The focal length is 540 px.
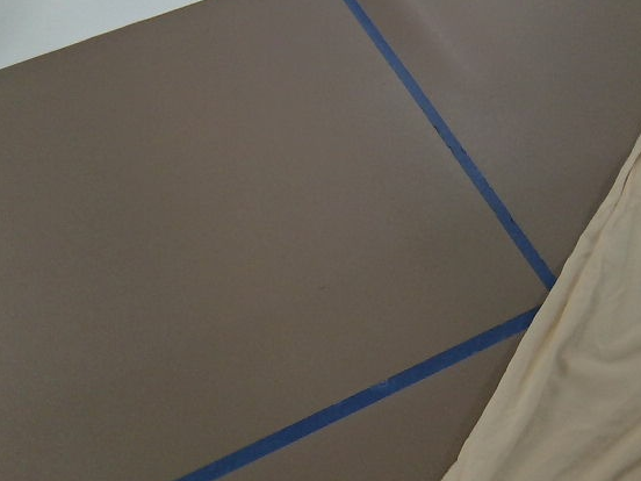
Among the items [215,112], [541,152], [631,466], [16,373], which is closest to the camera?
[631,466]

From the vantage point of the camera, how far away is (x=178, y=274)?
1.277 feet

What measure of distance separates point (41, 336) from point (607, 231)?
0.403 metres

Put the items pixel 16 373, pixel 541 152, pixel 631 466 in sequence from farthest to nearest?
pixel 541 152 → pixel 16 373 → pixel 631 466

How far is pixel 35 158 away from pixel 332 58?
0.263 meters

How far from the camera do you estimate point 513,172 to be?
16.10 inches

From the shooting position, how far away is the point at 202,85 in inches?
18.48

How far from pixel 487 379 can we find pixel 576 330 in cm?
6.8

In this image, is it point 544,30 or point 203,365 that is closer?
point 203,365

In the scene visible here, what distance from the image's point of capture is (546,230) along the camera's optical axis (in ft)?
1.264

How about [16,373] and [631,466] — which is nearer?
[631,466]

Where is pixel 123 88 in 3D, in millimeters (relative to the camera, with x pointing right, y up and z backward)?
(-172, 133, -474)

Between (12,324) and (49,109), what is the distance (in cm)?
19.3

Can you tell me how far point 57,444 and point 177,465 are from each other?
7.9 cm

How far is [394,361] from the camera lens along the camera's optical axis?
1.152 ft

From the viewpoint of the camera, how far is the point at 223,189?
420 mm

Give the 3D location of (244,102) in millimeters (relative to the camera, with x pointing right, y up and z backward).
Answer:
(-64, 117, -458)

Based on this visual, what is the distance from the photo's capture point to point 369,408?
33.9 centimetres

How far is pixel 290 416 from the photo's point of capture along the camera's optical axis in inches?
13.38

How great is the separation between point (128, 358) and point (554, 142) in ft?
1.157

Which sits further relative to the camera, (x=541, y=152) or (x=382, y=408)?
(x=541, y=152)

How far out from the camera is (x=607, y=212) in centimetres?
38.8

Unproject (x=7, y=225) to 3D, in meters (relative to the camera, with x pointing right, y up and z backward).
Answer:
(-0.239, 0.011, -0.417)
